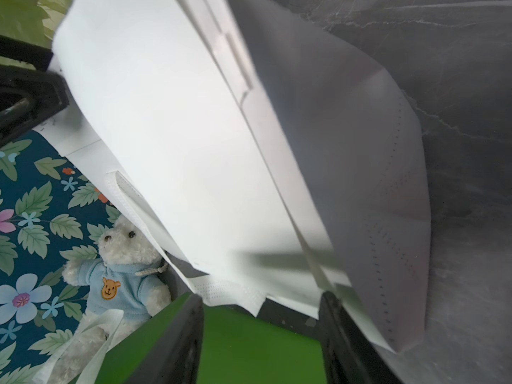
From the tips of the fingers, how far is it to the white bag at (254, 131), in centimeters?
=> 6.8 cm
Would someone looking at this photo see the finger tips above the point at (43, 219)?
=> no
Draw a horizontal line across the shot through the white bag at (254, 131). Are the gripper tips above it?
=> no
